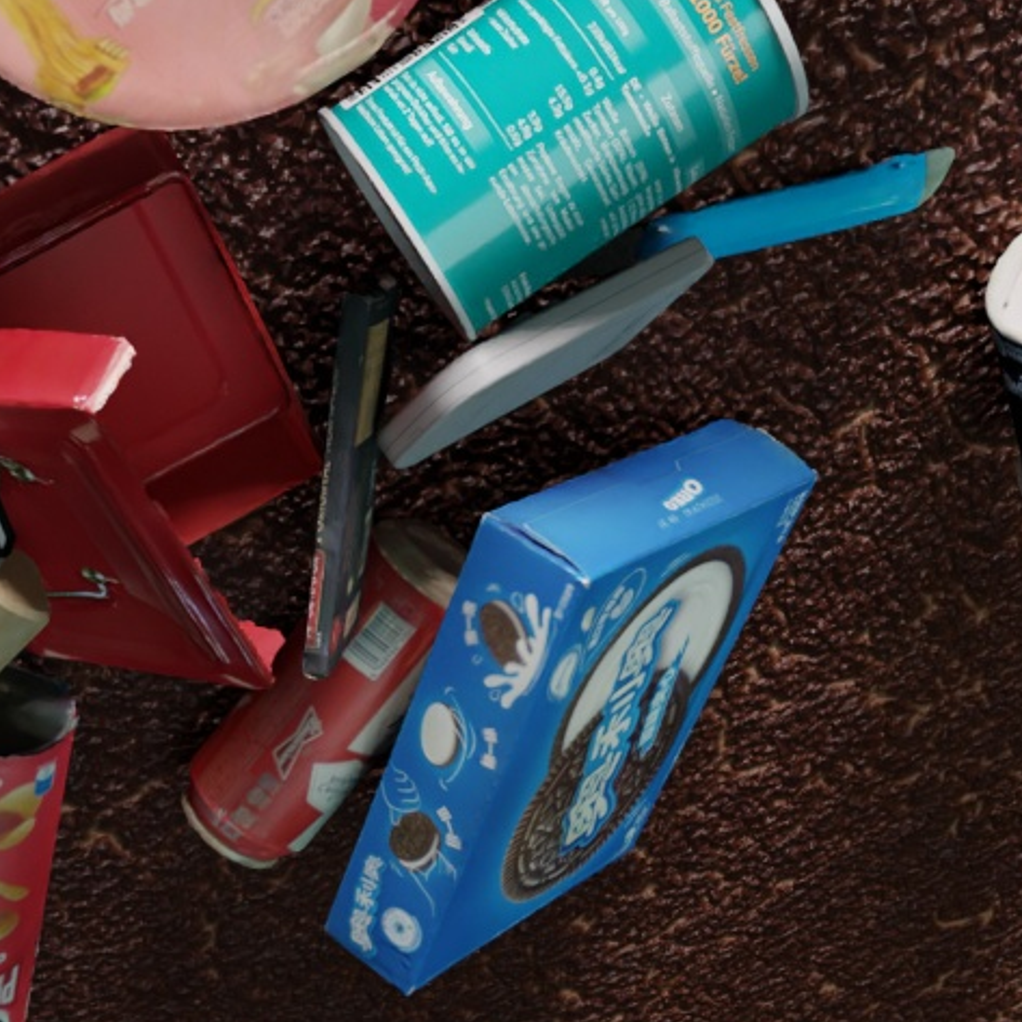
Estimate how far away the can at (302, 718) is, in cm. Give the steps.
Edges: (452, 540), (210, 848)
Real span across the line of sight ≈ 17.6 cm
Apparent span = √((452 − 210)² + (848 − 540)²) = 392 px
Focal length ≈ 1980 px
Distance = focal length × real span / apparent span = 1980 × 17.6 / 392 = 88.9 cm
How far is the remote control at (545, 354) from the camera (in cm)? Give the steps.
Edges: (377, 443), (714, 256)
Real span across the line of sight ≈ 15.1 cm
Apparent span = √((714 − 377)² + (443 − 256)²) = 385 px
Distance = focal length × real span / apparent span = 1980 × 15.1 / 385 = 77.7 cm
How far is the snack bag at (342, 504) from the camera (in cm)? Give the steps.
Edges: (369, 292), (327, 678)
Real span across the line of sight ≈ 15.3 cm
Apparent span = √((369 − 327)² + (678 − 292)²) = 388 px
Distance = focal length × real span / apparent span = 1980 × 15.3 / 388 = 78.1 cm
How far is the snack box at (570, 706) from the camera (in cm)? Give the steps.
Edges: (686, 434), (407, 993)
Real span across the line of sight ≈ 28.2 cm
Apparent span = √((686 − 407)² + (993 − 434)²) = 625 px
Distance = focal length × real span / apparent span = 1980 × 28.2 / 625 = 89.3 cm
